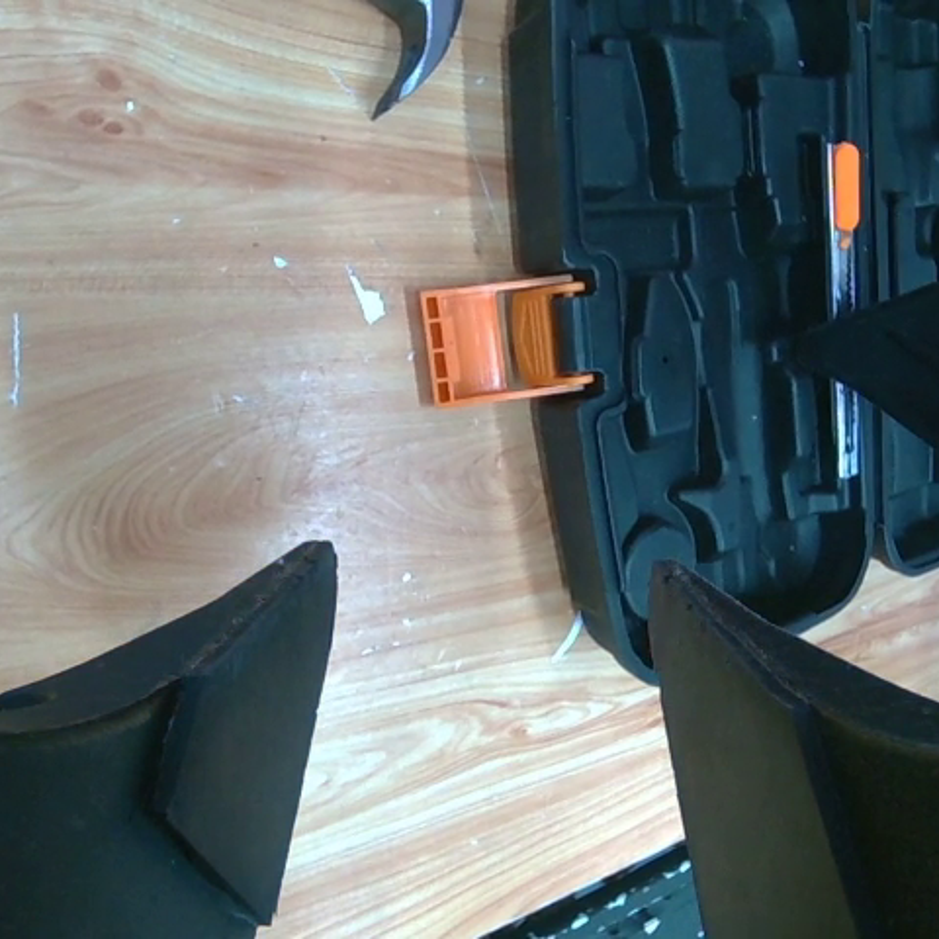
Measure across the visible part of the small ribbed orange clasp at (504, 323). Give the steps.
Physical size ≈ 3.6 cm
Opposite edges: (500, 282), (512, 397)
Size in pixels = √((512 - 500)² + (397 - 282)²) = 116 px
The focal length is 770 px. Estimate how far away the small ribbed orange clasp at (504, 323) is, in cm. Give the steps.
Distance from the camera = focal length · physical size / size in pixels = 770 · 3.6 / 116 = 23.9 cm
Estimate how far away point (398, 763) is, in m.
0.25
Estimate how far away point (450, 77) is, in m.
0.23
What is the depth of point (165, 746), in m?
0.07
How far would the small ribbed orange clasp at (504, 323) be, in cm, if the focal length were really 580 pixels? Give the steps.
Distance from the camera = focal length · physical size / size in pixels = 580 · 3.6 / 116 = 18.0 cm
